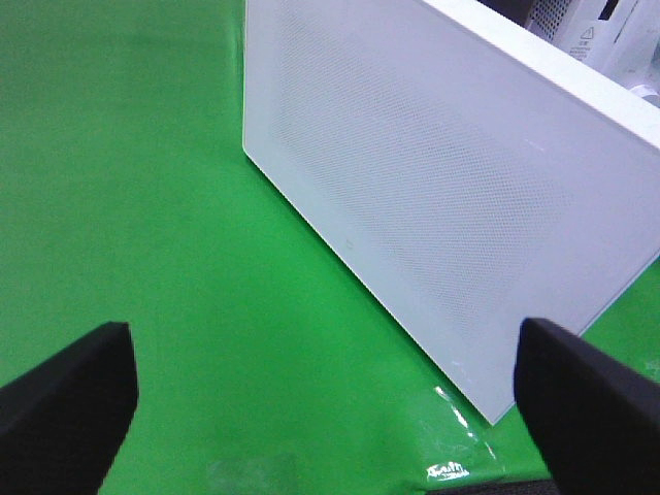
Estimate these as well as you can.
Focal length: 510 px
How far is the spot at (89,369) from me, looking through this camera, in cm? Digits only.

9.8

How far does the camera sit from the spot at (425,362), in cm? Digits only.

38.5

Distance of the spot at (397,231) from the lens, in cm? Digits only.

34.7

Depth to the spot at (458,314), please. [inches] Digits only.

13.0

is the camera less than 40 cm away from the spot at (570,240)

yes

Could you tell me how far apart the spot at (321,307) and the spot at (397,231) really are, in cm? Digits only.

10.0

